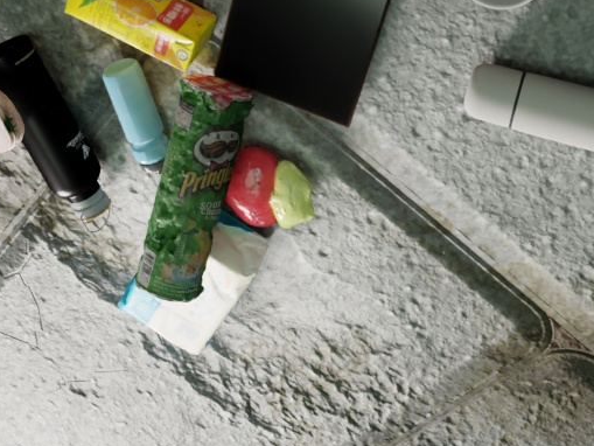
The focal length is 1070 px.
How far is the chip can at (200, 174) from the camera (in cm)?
105.7
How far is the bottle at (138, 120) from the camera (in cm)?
111.0
